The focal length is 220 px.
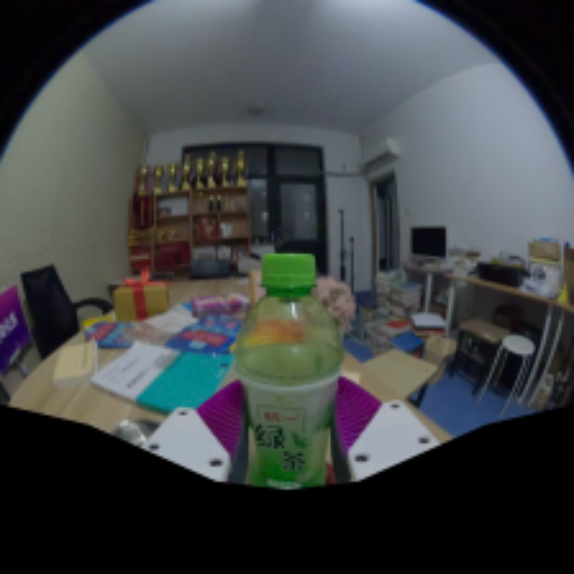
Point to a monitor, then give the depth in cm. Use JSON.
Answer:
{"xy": [429, 244], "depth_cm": 216.8}

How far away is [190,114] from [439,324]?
3832 mm

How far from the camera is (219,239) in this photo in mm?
2937

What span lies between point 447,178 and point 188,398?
2638mm

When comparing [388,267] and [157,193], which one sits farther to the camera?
[388,267]

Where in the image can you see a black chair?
(52, 308)

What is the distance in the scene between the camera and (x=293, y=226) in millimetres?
3354

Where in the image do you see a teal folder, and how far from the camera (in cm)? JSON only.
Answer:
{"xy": [185, 380], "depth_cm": 31.9}

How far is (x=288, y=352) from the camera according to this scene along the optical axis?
0.091 metres

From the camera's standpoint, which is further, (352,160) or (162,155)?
(352,160)

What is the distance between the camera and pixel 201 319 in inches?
25.36

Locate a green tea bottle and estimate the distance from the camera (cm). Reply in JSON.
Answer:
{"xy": [288, 372], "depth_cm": 8.9}

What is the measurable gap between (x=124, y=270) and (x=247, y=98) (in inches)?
110.69

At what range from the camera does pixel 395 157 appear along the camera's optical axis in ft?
8.132

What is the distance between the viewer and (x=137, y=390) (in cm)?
26.4

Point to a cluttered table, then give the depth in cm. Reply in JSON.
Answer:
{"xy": [155, 360], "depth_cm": 37.2}

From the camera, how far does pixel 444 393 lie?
1117mm

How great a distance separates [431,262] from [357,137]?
2.749m

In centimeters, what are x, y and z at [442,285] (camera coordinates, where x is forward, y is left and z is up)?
(205.7, -170.4, 0.0)

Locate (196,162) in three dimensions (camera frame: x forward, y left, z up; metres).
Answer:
(2.783, 1.387, 1.847)

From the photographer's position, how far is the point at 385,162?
275.1 centimetres

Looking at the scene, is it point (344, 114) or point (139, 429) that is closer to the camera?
point (139, 429)
